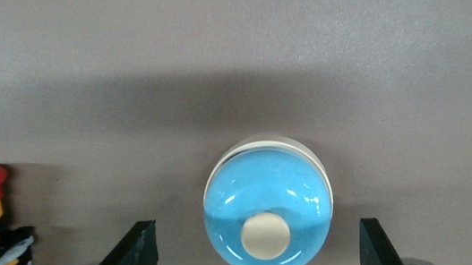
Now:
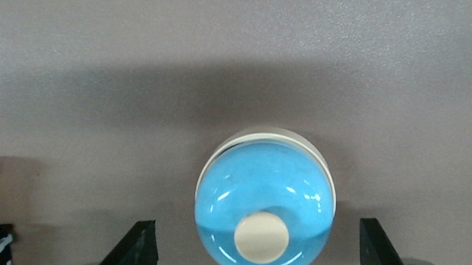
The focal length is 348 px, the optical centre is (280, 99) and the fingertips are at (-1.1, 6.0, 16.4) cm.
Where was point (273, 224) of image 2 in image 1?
[276, 224]
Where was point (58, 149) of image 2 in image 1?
[76, 157]
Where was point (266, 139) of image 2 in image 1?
[269, 146]
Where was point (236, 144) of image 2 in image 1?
[241, 151]
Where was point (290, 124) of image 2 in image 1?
[291, 133]
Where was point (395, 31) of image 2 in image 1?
[386, 47]
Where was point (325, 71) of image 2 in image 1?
[323, 83]
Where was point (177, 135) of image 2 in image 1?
[187, 143]
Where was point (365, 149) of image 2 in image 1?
[360, 155]
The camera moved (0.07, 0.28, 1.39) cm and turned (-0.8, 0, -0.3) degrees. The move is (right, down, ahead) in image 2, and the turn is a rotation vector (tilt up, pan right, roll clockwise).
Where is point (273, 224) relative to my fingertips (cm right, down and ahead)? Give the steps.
In image 1: (276, 224)
Lens distortion: small
With the camera's turn undone = (276, 224) rotated by (0.8, 0, 0.3) degrees = (275, 219)
Shift in y = 219 − 224 = -5 px, too small to triangulate
Depth ≈ 12.6 cm
Right of the camera = (x − centre x) × depth ÷ focal length = (273 − 280) × 12.6 ÷ 348 = -0.3 cm
Down from the camera = (y − centre y) × depth ÷ focal length = (224 − 99) × 12.6 ÷ 348 = 4.5 cm
From the fingertips = (right, down, depth) − fingertips = (-0.3, 4.5, 12.6) − (-1.1, 6.0, 16.4) = (0.8, -1.5, -3.8) cm
Between the fingers? no
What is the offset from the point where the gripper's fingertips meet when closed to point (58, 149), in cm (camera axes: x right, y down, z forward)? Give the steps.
In image 1: (76, 157)
Lens distortion: small
With the camera's turn undone = (76, 157) rotated by (0.8, 0, 0.3) degrees = (76, 151)
Shift in x = 76 − 58 = 18 px
Pixels from centre = 76 − 280 = -204 px
Depth = (focal length × move right − pixels from centre × move ahead) ÷ shift = (348 × 0.07 − (-204) × 1.39) ÷ 18 = (24.36 − (-283.56)) ÷ 18 = 307.92 ÷ 18 = 17.1 cm
Right of the camera = (x − centre x) × depth ÷ focal length = (58 − 280) × 17.1 ÷ 348 = -10.9 cm
Down from the camera = (y − centre y) × depth ÷ focal length = (149 − 99) × 17.1 ÷ 348 = 2.5 cm
From the fingertips = (right, down, depth) − fingertips = (-10.9, 2.5, 17.1) − (-1.1, 6.0, 16.4) = (-9.8, -3.5, 0.7) cm
Between the fingers? no
